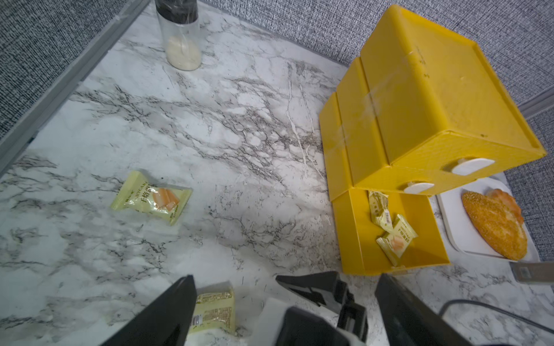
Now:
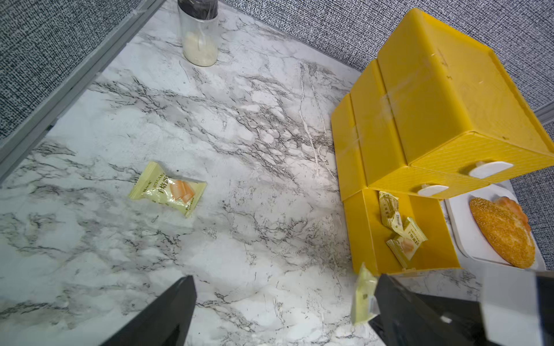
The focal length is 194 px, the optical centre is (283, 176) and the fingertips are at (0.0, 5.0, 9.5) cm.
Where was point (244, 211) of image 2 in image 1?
[231, 216]
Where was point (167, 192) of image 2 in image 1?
[150, 201]
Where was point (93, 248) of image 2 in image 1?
[77, 261]
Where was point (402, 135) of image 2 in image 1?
[384, 134]
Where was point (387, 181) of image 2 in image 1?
[372, 180]
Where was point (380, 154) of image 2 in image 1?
[364, 154]
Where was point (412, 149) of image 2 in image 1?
[393, 149]
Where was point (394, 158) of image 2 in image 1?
[377, 158]
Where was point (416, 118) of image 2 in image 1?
[396, 117]
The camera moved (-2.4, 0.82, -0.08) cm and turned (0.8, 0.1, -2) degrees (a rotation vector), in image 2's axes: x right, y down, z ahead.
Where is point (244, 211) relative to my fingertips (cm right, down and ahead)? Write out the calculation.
Same point in image 1: (231, 216)
Lens distortion: small
With the camera's turn undone = (231, 216) rotated by (-0.8, -0.1, 2) degrees = (229, 217)
Shift in x = 229 - 244 = -15 px
Pixels from centre = 229 - 283 = -54 px
Depth = (focal length * move right - pixels from centre * move ahead) / shift = (194 * (-2.4) - (-54) * (-0.08)) / (-15) = (-465.6 - 4.32) / (-15) = -469.92 / (-15) = 31.3 cm
Right of the camera: about -6.2 cm
Down from the camera: about 5.4 cm
Offset = (right, down, depth) - fingertips = (-6.2, 5.4, 31.3) - (0.0, 5.0, 9.5) = (-6.2, 0.4, 21.8) cm
Is that point where the fingertips would close? no
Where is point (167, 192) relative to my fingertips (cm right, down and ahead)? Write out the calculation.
Same point in image 1: (150, 201)
Lens distortion: small
With the camera's turn undone = (150, 201) rotated by (-0.8, -0.1, 2) degrees = (148, 199)
Shift in x = 148 - 167 = -19 px
Pixels from centre = 148 - 283 = -135 px
Depth = (focal length * move right - pixels from centre * move ahead) / shift = (194 * (-2.4) - (-135) * (-0.08)) / (-19) = (-465.6 - 10.8) / (-19) = -476.4 / (-19) = 25.1 cm
Right of the camera = (x - centre x) * depth / focal length = (167 - 283) * 25.1 / 194 = -15.0 cm
Down from the camera = (y - centre y) * depth / focal length = (192 - 176) * 25.1 / 194 = 2.1 cm
Offset = (right, down, depth) - fingertips = (-15.0, 2.1, 25.1) - (0.0, 5.0, 9.5) = (-15.0, -2.9, 15.6) cm
Is that point where the fingertips would close? no
